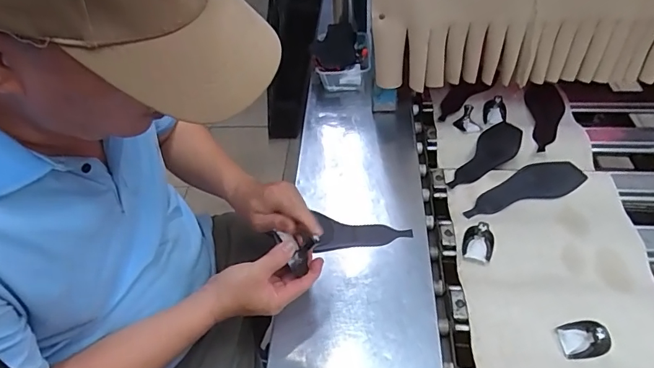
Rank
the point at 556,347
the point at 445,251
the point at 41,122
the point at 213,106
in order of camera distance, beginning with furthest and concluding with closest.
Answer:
the point at 445,251 → the point at 556,347 → the point at 41,122 → the point at 213,106

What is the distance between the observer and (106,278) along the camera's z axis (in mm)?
527

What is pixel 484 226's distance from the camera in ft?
2.450

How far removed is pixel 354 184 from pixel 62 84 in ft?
1.834

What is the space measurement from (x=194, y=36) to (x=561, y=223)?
703 mm

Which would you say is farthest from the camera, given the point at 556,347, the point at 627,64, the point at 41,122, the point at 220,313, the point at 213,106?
the point at 627,64

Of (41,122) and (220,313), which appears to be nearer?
(41,122)

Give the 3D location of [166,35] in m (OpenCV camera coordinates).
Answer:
(-0.118, -0.110, 0.335)

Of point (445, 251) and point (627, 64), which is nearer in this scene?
point (445, 251)

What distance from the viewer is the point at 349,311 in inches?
26.11

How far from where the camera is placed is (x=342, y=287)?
694 mm

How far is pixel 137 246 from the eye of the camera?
0.579 m

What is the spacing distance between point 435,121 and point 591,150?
1.043ft

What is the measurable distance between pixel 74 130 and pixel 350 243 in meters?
0.452

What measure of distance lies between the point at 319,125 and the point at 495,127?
380 millimetres

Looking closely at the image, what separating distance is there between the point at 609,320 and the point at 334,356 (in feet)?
1.315

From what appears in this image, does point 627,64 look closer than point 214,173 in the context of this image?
No

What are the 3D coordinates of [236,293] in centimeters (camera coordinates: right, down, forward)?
(-11.3, 13.6, 56.6)

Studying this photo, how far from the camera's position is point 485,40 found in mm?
846

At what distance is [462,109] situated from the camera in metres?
1.021

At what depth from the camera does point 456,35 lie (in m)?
0.834

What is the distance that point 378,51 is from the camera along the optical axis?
0.880 metres

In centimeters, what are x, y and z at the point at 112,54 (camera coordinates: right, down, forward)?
(-15.4, -9.3, 32.7)
